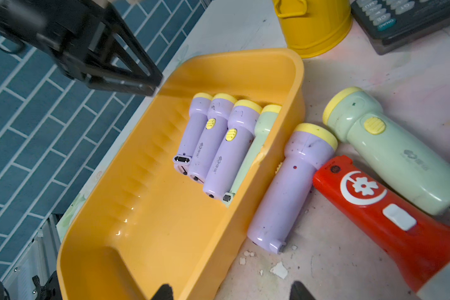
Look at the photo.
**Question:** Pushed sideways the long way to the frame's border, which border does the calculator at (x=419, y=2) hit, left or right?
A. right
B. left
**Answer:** B. left

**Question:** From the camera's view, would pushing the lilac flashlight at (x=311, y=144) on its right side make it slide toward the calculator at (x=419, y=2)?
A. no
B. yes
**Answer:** A. no

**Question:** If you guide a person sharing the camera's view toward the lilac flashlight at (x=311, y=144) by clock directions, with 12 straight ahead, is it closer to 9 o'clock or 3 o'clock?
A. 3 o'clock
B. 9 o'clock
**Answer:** A. 3 o'clock

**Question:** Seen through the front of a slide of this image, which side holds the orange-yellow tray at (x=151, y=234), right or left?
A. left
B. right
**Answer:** A. left

